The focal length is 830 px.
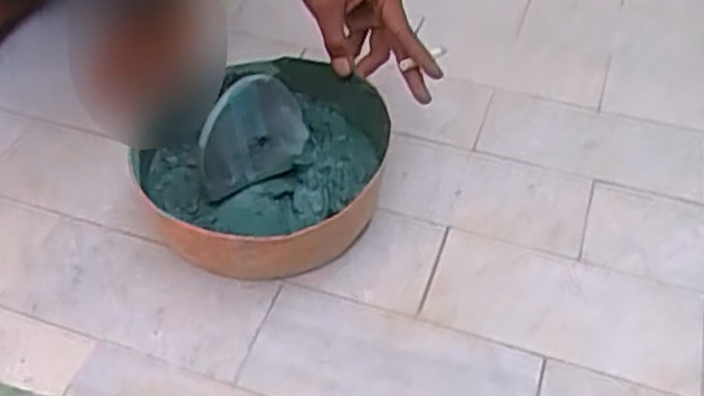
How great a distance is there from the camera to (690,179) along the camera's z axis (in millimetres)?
763

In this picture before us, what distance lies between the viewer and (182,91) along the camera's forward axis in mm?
1052

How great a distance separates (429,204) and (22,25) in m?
0.522

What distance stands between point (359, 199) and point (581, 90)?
1.138ft

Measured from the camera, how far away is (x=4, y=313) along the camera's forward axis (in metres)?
0.629

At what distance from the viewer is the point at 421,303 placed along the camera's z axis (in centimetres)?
65.3

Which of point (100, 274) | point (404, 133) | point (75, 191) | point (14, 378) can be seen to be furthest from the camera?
point (404, 133)

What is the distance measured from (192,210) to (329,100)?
0.184 m

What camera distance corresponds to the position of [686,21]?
98.8 cm

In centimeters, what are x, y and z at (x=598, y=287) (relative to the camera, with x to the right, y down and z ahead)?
(19.4, 7.1, 67.4)

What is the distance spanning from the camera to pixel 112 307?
628 mm

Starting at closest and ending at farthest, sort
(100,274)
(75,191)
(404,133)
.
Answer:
(100,274), (75,191), (404,133)

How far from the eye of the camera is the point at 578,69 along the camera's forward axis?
2.962 ft

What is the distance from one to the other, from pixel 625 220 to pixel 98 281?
444 millimetres

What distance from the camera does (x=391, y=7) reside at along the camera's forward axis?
2.393 ft

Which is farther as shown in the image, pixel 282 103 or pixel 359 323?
pixel 282 103

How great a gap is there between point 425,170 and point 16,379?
15.15 inches

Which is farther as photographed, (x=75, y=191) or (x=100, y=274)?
(x=75, y=191)

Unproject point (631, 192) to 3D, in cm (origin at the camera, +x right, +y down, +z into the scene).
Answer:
(24.7, -0.5, 75.3)

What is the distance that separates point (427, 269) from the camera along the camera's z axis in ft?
2.218

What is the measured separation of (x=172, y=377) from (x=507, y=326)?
25.7 centimetres

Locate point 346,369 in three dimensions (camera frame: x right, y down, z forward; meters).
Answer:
(-0.004, 0.124, 0.604)

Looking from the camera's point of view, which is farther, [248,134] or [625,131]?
[625,131]
